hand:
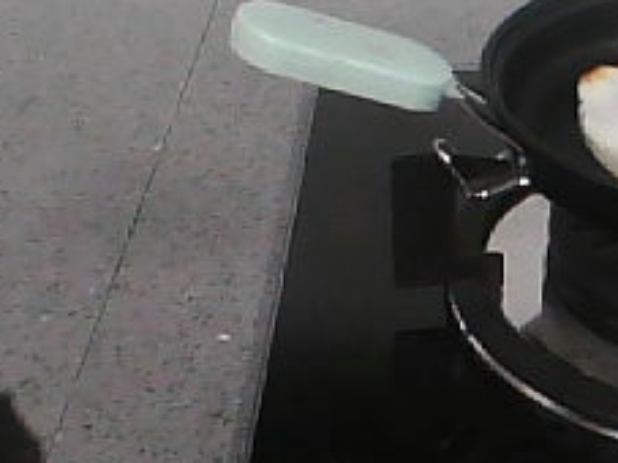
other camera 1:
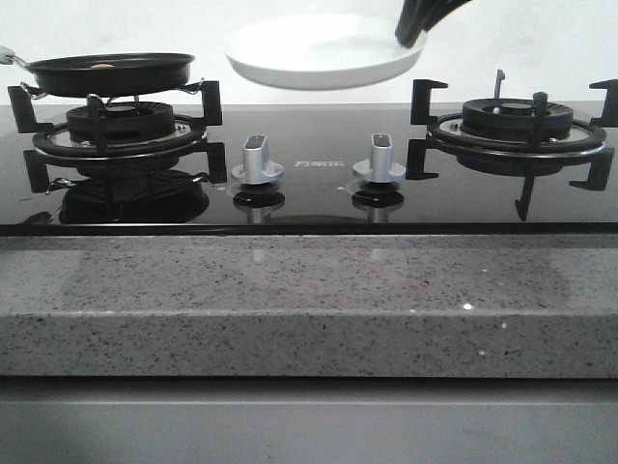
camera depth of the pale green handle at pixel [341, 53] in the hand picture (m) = 0.373
